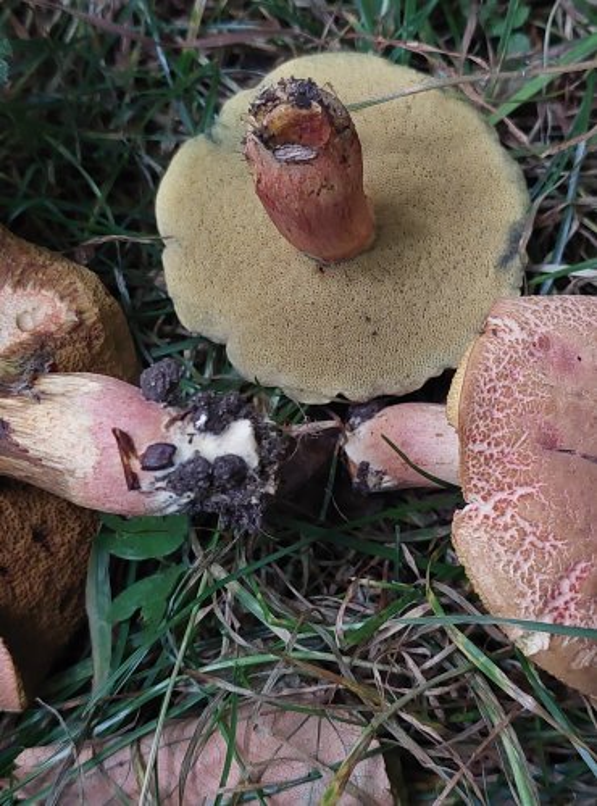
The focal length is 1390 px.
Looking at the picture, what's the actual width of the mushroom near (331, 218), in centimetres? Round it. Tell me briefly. The real-world width of the mushroom near (331, 218) is close to 7 centimetres.
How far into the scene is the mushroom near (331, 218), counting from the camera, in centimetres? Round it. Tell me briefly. The mushroom near (331, 218) has a depth from the camera of 24 centimetres.
